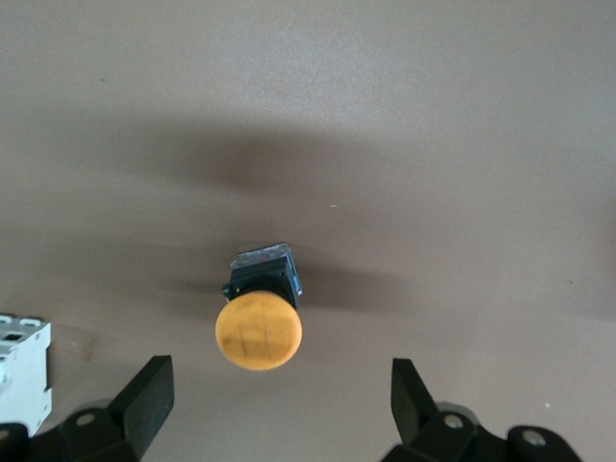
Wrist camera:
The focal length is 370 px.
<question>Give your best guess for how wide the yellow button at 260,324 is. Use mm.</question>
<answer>~38mm</answer>
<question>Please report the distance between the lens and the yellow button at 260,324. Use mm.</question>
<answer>~165mm</answer>
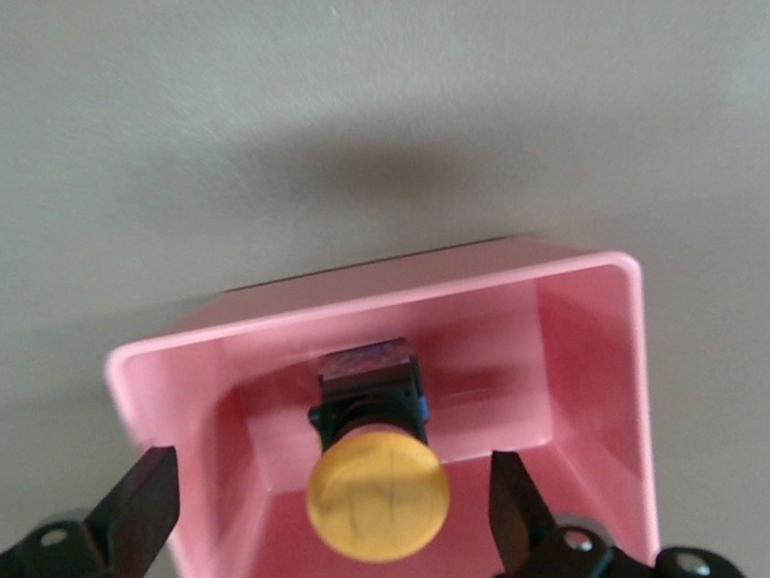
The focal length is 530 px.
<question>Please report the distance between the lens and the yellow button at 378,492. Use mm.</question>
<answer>~142mm</answer>
